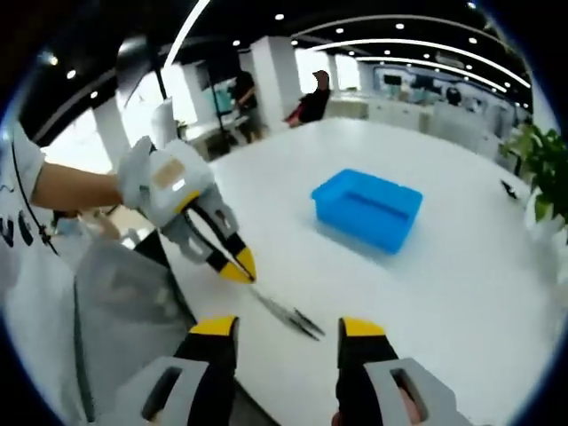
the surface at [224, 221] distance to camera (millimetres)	213
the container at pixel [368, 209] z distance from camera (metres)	0.338
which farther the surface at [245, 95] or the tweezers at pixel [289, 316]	surface at [245, 95]
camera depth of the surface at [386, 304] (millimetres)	201
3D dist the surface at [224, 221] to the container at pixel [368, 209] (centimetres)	26.4
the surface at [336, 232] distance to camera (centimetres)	31.3
